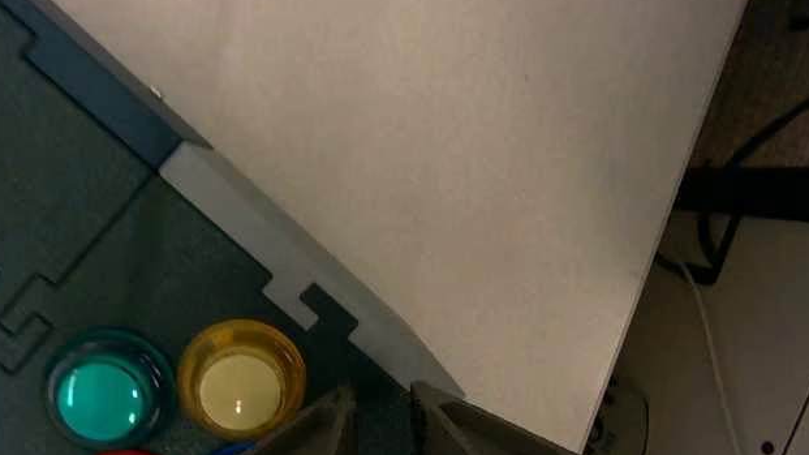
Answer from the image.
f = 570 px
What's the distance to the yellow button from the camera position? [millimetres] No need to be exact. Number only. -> 141
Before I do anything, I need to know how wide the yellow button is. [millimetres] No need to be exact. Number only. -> 32
